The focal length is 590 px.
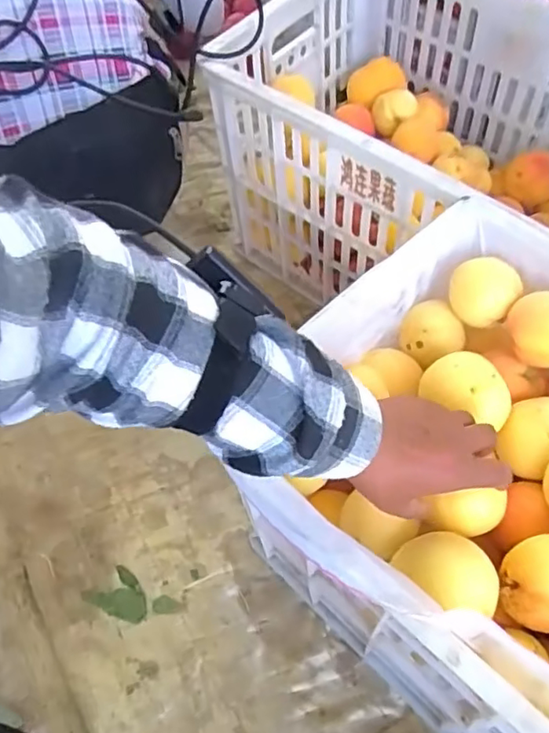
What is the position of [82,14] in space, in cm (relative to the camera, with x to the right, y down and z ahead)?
(-19.4, -35.5, 65.8)

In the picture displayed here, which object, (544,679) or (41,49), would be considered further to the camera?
(41,49)

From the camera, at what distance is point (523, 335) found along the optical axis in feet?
1.725

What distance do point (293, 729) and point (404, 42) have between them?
924mm

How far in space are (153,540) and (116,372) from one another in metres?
0.471

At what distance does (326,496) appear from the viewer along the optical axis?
1.751ft

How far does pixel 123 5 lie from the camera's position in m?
0.690

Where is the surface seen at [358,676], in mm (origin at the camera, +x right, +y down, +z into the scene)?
(92, 341, 612)

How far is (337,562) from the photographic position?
39.3 centimetres

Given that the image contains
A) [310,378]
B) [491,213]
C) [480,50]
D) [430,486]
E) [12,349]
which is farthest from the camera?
[480,50]

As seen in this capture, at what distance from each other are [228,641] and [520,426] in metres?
0.398

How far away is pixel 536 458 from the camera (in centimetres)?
48.6

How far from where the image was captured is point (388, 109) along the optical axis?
88.2cm

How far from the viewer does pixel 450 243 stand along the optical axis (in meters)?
0.573

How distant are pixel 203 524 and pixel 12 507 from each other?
245 millimetres

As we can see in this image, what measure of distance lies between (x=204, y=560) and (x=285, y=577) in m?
0.100

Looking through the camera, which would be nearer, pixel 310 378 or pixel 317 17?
pixel 310 378

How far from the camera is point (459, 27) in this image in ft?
2.780

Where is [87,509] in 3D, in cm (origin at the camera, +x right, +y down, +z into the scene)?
(-23.7, 18.5, 74.7)

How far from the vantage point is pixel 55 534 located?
2.379 ft

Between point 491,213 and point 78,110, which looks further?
point 78,110

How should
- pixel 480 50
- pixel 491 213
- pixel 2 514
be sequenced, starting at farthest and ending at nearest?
1. pixel 480 50
2. pixel 2 514
3. pixel 491 213

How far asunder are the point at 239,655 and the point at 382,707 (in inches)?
6.49
